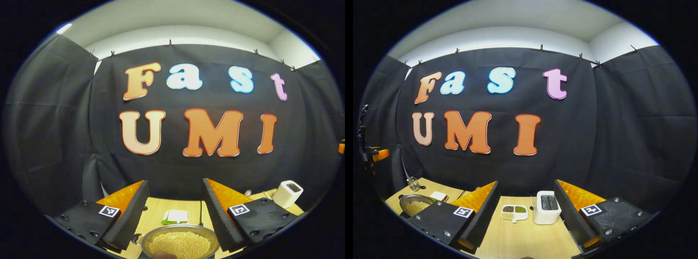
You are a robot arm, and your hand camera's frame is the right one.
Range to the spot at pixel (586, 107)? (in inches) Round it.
The camera is 30 in from the spot at pixel (586, 107).

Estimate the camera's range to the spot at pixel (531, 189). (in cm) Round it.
Estimated at 74 cm.

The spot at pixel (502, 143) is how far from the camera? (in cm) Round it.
The depth is 71 cm.

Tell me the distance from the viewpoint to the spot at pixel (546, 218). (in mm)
I'd estimate 358 mm.

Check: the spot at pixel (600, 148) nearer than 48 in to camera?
yes

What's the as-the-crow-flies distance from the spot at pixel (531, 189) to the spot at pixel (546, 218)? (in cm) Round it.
Estimated: 39 cm.

